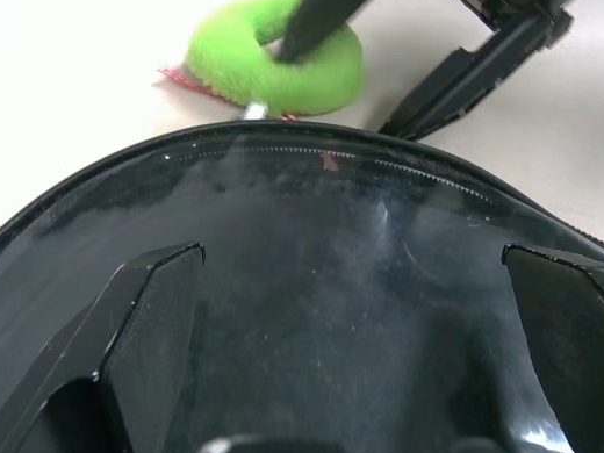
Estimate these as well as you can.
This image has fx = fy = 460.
The distance between the camera and the surface at (287, 215) comes out to 130 mm.
Measured in 3D, the distance from the surface at (243, 395) to the surface at (458, 304) is 56 mm.
The surface at (458, 304) has a depth from the camera of 113 mm.
The z-distance from the camera to the surface at (293, 151) is 144 mm.
Between the surface at (243, 395) and the surface at (28, 211), the one that lies farther from the camera is the surface at (28, 211).
The depth of the surface at (217, 132) is 149 mm.
Relative to the camera, the surface at (342, 253) sits at a depth of 122 mm.
The surface at (28, 211) and the surface at (342, 253) sit about 87 mm from each other.
